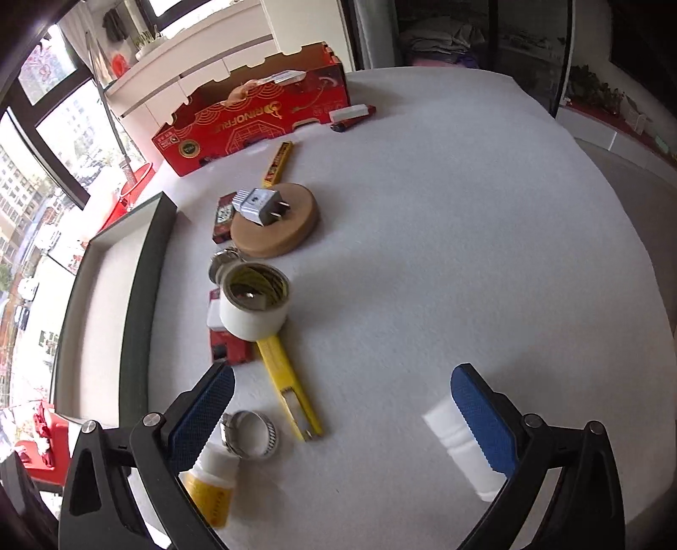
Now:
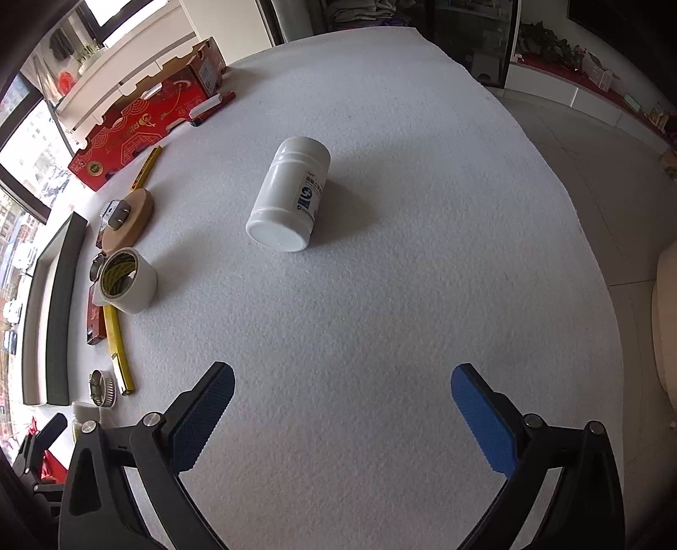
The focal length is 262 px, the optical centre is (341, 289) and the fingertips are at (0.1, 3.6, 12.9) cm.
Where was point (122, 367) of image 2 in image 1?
[306, 406]
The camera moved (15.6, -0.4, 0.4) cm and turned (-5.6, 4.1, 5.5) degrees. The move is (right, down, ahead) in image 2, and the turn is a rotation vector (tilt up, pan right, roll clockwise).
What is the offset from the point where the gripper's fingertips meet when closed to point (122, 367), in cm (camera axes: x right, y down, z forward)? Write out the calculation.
Match in image 1: (306, 406)
Lens distortion: too large to triangulate
Depth by eye: about 15.3 cm
Right of the camera: about -18.2 cm
Down from the camera: about 6.5 cm
From the fingertips = (right, down, depth) - fingertips = (-18.2, 6.5, 15.3) - (0.1, 3.6, 12.9) = (-18.3, 2.9, 2.4) cm
Would closing now pinch that exact spot? no
